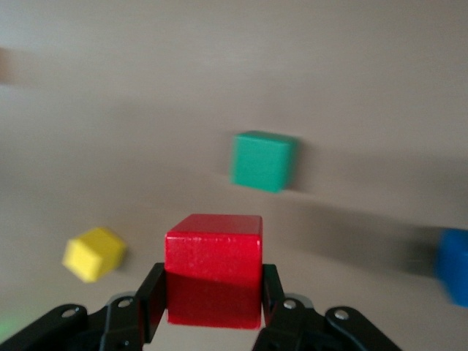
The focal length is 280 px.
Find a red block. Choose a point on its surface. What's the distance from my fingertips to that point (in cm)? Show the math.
Where the fingertips would meet: at (217, 279), depth ≈ 16.4 cm
Red block: at (213, 270), depth ≈ 14.5 cm
Forward = object depth - fingertip depth = 14.5 - 16.4 = -1.9 cm
Right of the fingertips ≈ 0.0 cm
Down from the fingertips ≈ -1.2 cm
Straight-line distance = √(forward² + right² + down²) = √((-1.9)² + 0.0² + (-1.2)²) = 2.2 cm
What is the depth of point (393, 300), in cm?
29.1
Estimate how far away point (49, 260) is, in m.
0.488
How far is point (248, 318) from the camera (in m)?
0.145
